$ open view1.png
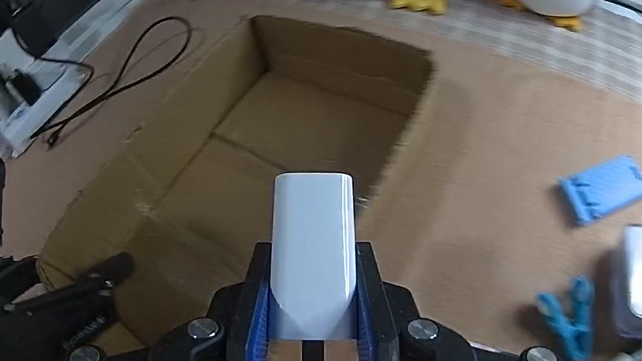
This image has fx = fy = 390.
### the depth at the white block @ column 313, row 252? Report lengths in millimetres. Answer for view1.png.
100 millimeters

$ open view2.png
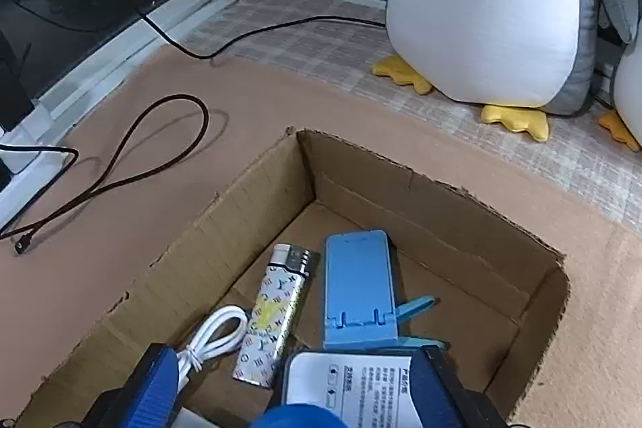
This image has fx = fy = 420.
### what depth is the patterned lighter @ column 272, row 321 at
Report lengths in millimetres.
223 millimeters

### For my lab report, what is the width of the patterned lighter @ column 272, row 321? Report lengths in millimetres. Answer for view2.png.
25 millimeters

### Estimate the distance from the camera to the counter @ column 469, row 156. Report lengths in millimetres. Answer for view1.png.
267 millimeters

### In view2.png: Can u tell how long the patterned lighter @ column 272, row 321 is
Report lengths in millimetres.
83 millimeters

